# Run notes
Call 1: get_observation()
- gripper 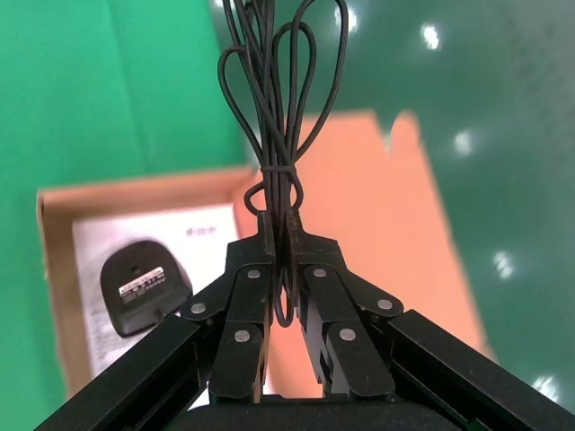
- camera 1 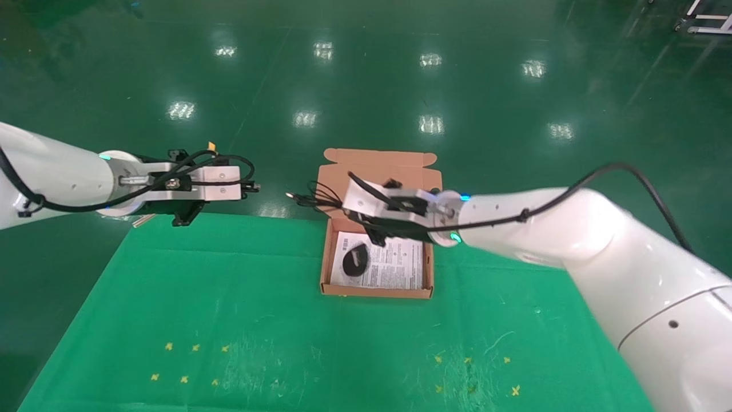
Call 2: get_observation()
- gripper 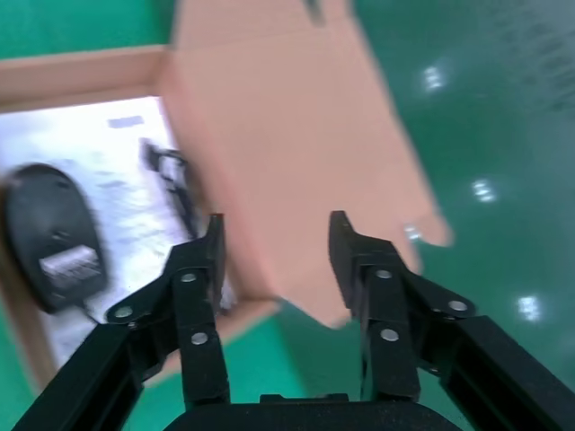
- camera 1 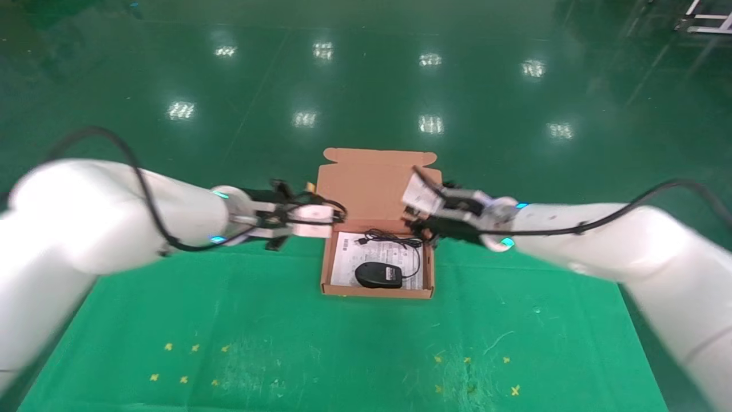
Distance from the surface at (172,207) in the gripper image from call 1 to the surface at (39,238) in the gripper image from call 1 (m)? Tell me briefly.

Looks like 0.111m.

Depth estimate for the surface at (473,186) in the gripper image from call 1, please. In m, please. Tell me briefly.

That's 0.525m.

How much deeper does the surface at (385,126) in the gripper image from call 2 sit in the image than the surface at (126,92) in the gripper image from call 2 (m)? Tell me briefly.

by 0.099m

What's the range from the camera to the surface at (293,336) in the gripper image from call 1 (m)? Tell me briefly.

Roughly 0.335m.

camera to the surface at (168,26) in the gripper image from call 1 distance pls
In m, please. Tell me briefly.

Close to 0.405m.

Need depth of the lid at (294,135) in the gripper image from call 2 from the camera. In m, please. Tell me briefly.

Roughly 0.371m.

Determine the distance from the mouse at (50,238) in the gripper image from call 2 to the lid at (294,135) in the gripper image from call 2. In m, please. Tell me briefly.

My estimate is 0.223m.

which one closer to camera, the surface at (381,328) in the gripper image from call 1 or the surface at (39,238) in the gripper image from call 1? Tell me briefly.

The surface at (381,328) in the gripper image from call 1 is closer.

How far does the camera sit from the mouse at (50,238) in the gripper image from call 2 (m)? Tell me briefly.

Roughly 0.260m from the viewpoint.

